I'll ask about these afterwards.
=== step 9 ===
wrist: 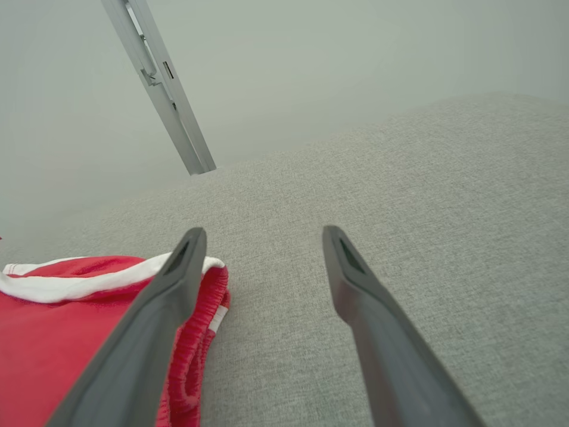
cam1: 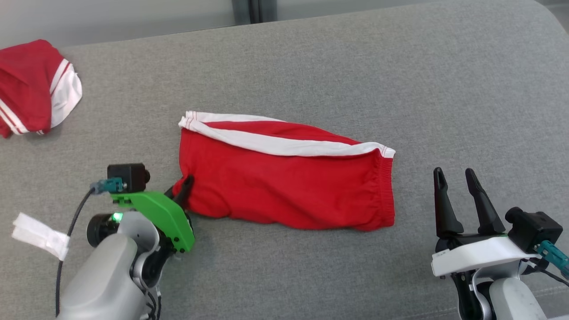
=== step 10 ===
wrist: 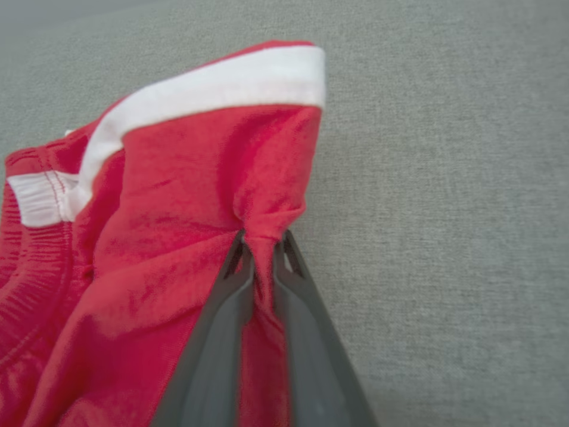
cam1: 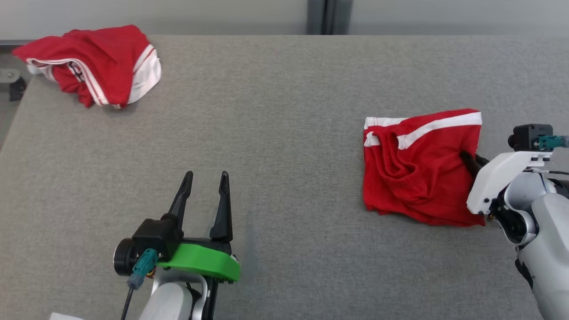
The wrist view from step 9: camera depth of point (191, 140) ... 688 millimeters
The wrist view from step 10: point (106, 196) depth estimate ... 116 millimeters
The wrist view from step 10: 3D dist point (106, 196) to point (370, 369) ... 127 millimeters
